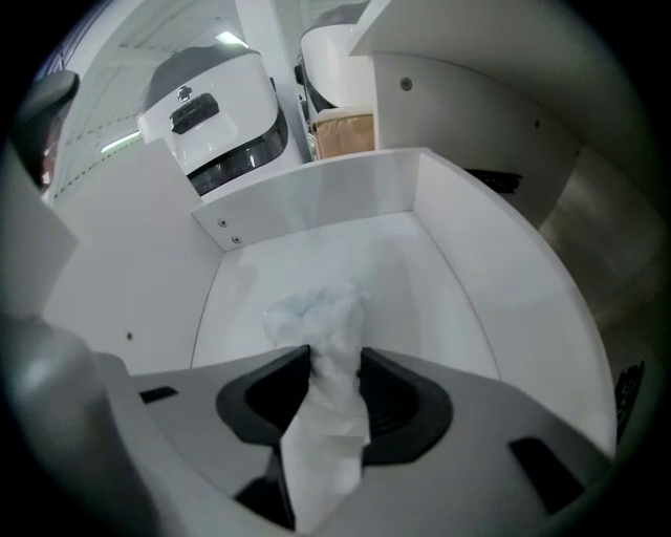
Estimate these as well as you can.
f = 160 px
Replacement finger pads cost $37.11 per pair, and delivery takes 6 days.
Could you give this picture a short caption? A gripper with black fingers holds a crumpled, soft white item above an open white compartment.
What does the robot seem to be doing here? Gripping a crumpled white item over a white bin
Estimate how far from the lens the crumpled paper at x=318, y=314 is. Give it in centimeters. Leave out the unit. 11.6
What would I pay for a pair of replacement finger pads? A pair of replacement finger pads costs $37.11.
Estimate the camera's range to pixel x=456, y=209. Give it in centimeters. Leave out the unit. 11.3
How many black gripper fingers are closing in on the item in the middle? Two
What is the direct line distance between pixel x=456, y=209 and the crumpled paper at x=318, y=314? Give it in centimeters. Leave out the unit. 14.5
